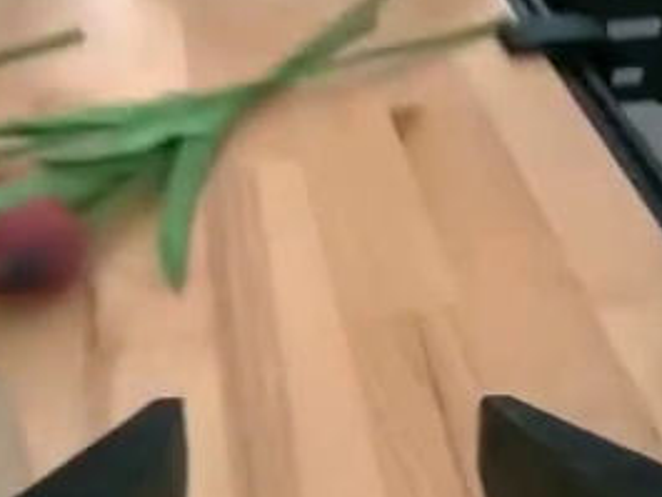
1. What is the depth value of pixel (528, 298)?
Roughly 31.8 cm from the viewpoint.
2. Compare the depth of pixel (380, 111) and pixel (41, 453). Which is farther?
Pixel (380, 111), by depth.
3. how far away is pixel (625, 368) from the camera in this shot
Maybe 29.5 cm.
4. Can you tell how far pixel (455, 213) is from the camera?
Close to 35.2 cm.
5. Between pixel (380, 111) and pixel (528, 298), what's the distance?
About 13.3 cm.
6. Find the depth of pixel (163, 260).
The camera is 32.0 cm from pixel (163, 260).
